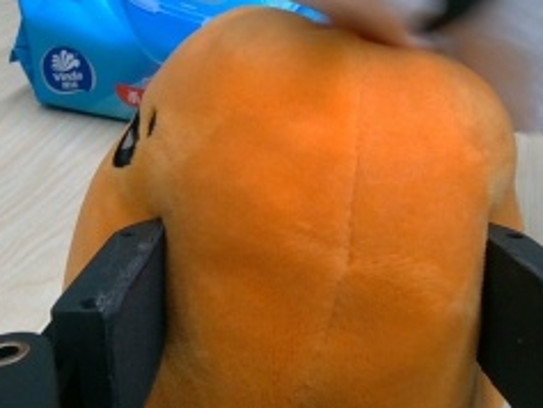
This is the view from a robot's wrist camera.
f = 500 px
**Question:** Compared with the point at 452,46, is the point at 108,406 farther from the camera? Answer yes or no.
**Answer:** no

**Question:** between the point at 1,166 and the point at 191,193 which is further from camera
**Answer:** point at 1,166

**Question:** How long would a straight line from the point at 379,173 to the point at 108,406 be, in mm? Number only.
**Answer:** 50

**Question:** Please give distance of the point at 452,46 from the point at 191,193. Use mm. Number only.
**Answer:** 54

